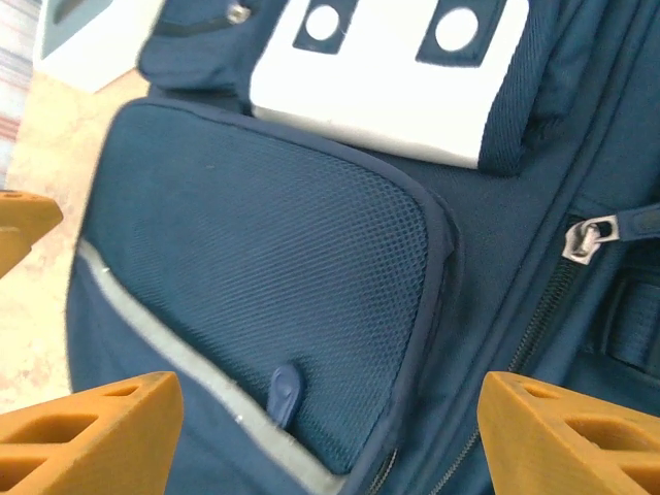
<question>In gripper-forward terms, how far away is the bag near <331, 281> from the tips? Tell me briefly.</question>
<answer>About 52 mm along the axis.</answer>
<question>How far from the tips of my gripper is the little metal zip puller near <637, 224>? Tell me briefly.</question>
<answer>Distance is 103 mm.</answer>
